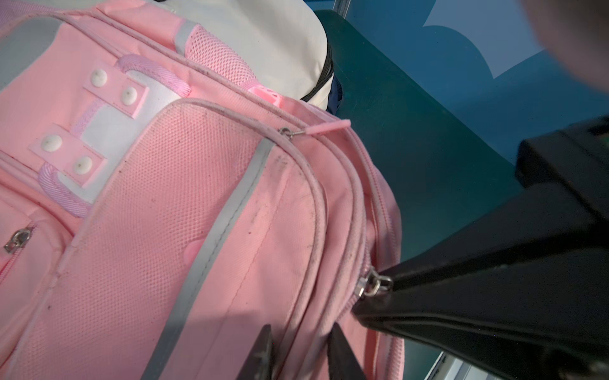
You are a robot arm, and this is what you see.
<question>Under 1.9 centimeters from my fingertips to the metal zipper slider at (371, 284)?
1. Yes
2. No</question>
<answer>2</answer>
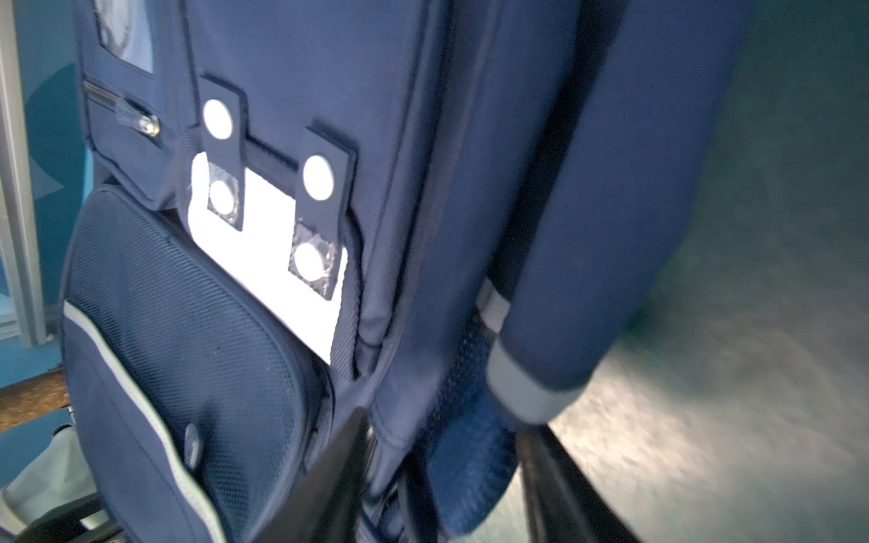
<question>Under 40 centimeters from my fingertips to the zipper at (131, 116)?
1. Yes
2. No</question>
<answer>1</answer>
